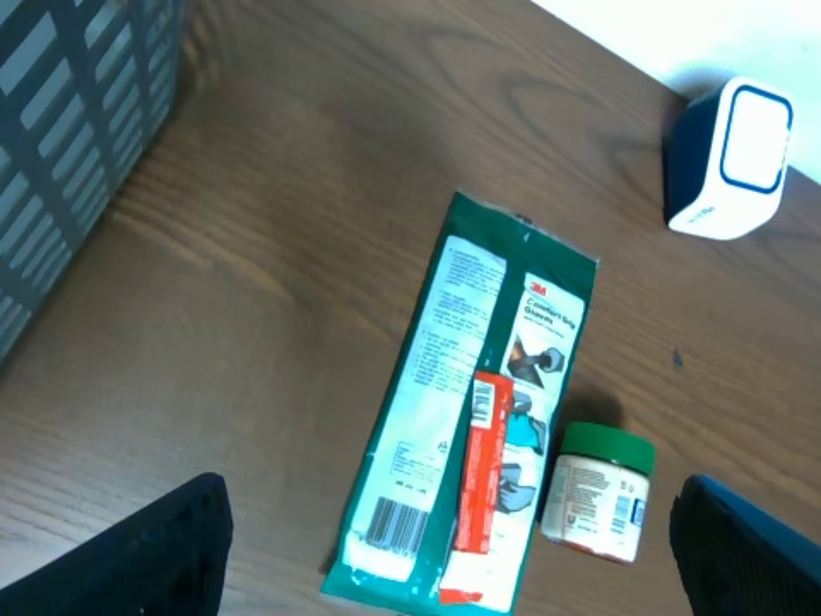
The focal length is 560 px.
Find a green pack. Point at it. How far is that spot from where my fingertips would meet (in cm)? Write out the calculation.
Where the fingertips would meet: pixel (441, 504), depth ≈ 9.5 cm
Green pack: pixel (508, 283), depth ≈ 43.5 cm
Ahead = object depth - fingertip depth = 43.5 - 9.5 = 34.0 cm
Right of the fingertips ≈ 4.9 cm
Down from the fingertips ≈ -5.3 cm
Total distance = √(ahead² + right² + down²) = √(34.0² + 4.9² + (-5.3)²) = 34.8 cm
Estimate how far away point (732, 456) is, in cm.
49.8
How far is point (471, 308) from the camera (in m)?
0.42
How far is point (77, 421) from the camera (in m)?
0.33
